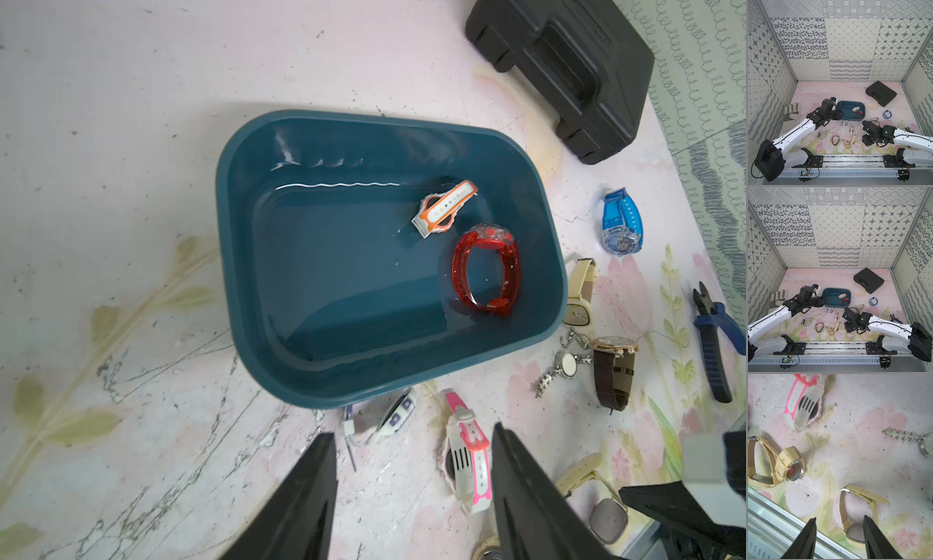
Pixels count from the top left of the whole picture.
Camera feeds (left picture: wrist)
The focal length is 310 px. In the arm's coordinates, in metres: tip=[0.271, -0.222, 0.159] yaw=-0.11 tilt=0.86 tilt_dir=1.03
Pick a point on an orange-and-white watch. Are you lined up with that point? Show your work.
Orange-and-white watch: pixel (446, 205)
Spot straight below the gripper: (325, 406)
Gap right in the image ≈ 0.078 m
Gap up in the image ≈ 0.143 m
Image right, in the arm's axes = (cos(yaw), sin(yaw)) = (cos(-0.11), sin(-0.11)) = (0.994, -0.110)
Image up, in the arm's axes = (-sin(yaw), cos(yaw)) = (0.110, 0.994)
Move = gap right × image right + gap up × image up = 0.078 × (0.994, -0.110) + 0.143 × (0.110, 0.994) = (0.093, 0.134) m
New position = tip + move = (0.271, -0.222) + (0.093, 0.134) = (0.364, -0.088) m
Distance to move = √(0.093² + 0.134²) = 0.163 m
Lined up (within 0.02 m)? 0.163 ≥ 0.02, so no
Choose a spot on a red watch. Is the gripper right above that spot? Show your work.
Red watch: pixel (485, 270)
Spot straight below the gripper: (325, 406)
Gap right in the image ≈ 0.141 m
Gap up in the image ≈ 0.109 m
Image right, in the arm's axes = (cos(yaw), sin(yaw)) = (cos(-0.11), sin(-0.11)) = (0.994, -0.110)
Image up, in the arm's axes = (-sin(yaw), cos(yaw)) = (0.110, 0.994)
Move = gap right × image right + gap up × image up = 0.141 × (0.994, -0.110) + 0.109 × (0.110, 0.994) = (0.152, 0.093) m
New position = tip + move = (0.271, -0.222) + (0.152, 0.093) = (0.423, -0.129) m
Distance to move = √(0.152² + 0.093²) = 0.178 m
Lined up (within 0.02 m)? 0.178 ≥ 0.02, so no
